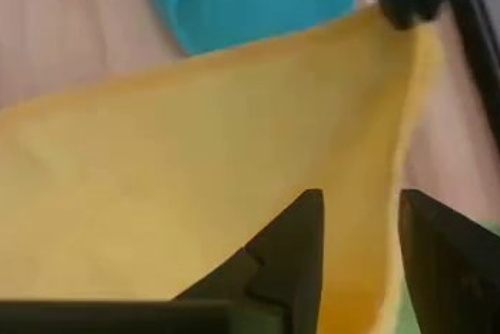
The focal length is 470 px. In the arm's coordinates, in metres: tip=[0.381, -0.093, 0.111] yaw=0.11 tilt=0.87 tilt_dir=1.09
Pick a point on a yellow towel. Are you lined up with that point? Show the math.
Yellow towel: at (88, 195)
Going straight down, the gripper lands at: (208, 239)
Gap right in the image: about -0.045 m
Gap up in the image: about 0.015 m
Image right, in the arm's axes = (cos(yaw), sin(yaw)) = (cos(0.11), sin(0.11)) = (0.994, 0.110)
Image up, in the arm's axes = (-sin(yaw), cos(yaw)) = (-0.110, 0.994)
Move = gap right * image right + gap up * image up = -0.045 * (0.994, 0.110) + 0.015 * (-0.110, 0.994) = (-0.046, 0.010) m
Goal = tip + move = (0.381, -0.093) + (-0.046, 0.010) = (0.335, -0.083) m
Length of the move = sqrt((-0.046)^2 + 0.010^2) = 0.047 m
Lined up (within 0.02 m)? 0.047 >= 0.02, so no
